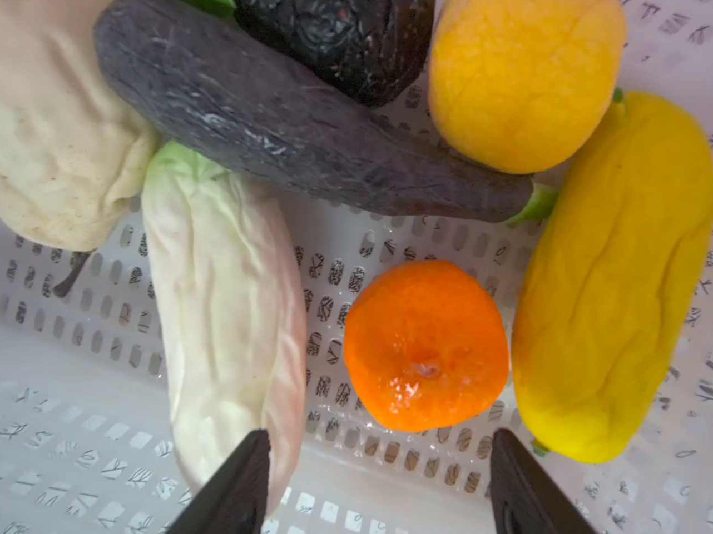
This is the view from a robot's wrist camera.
Input: From the camera's view, is my hand to the right of the orange fruit @ x=425, y=329?
Output: no
Input: Can you tell me which way the gripper should slide sideways to line up with the white basket @ x=16, y=477?
Output: left
Input: Hey, can you tell whether the food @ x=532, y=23 is left or right of the gripper in this picture?
Output: right
Input: Which vertical direction in the frame moves the gripper toward the white basket @ x=16, y=477?
Output: down
Input: The gripper should steer clear of the food. Does that mean moving down or up in the image?
Output: down
Input: Down or up in the picture: which way must the white basket @ x=16, y=477 go to end up at the orange fruit @ x=425, y=329?
Output: up
